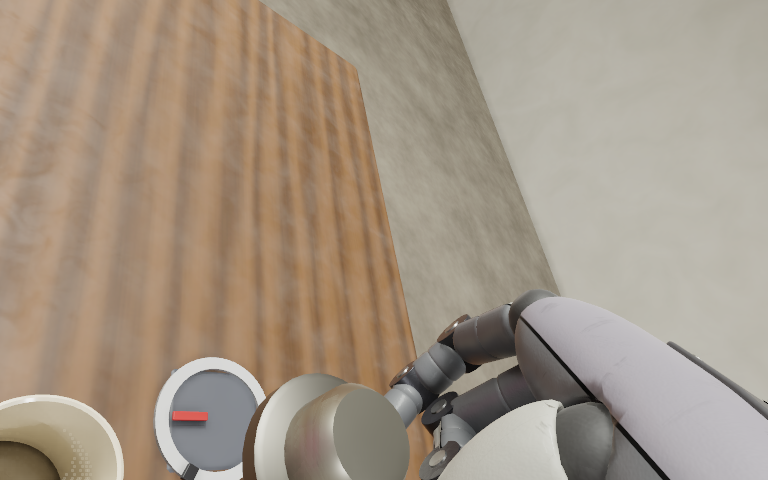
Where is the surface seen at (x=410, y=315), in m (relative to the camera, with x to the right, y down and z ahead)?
(0.116, 0.330, 2.150)

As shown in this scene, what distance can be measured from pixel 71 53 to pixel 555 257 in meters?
3.60

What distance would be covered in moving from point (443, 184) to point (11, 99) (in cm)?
267.9

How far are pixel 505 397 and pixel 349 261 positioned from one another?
2.074 feet

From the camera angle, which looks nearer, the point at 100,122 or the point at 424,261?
the point at 100,122

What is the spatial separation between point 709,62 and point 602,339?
13.445 feet

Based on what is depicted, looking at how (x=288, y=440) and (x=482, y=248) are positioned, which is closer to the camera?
(x=288, y=440)

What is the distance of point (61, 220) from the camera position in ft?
1.54

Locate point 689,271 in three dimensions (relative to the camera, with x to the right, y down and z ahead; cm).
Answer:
(191.7, 19.8, 309.1)

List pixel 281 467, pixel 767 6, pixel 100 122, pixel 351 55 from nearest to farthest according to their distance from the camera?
pixel 281 467, pixel 100 122, pixel 351 55, pixel 767 6

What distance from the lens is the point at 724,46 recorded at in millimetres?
3302

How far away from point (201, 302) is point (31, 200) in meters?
0.18

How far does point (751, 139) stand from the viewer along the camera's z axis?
9.998 feet

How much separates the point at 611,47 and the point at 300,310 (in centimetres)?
409.7

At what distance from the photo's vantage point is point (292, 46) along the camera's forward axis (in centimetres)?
94.0

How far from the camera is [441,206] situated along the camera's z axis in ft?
9.47

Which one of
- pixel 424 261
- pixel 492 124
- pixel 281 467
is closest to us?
pixel 281 467

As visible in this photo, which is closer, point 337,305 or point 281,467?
point 281,467

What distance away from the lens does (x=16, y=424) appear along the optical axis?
0.33 meters

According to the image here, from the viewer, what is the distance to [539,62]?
4.34 meters

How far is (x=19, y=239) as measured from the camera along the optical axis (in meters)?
0.43

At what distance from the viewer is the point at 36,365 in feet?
1.31

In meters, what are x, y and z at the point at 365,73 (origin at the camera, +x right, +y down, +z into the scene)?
(-0.113, -1.013, 2.998)
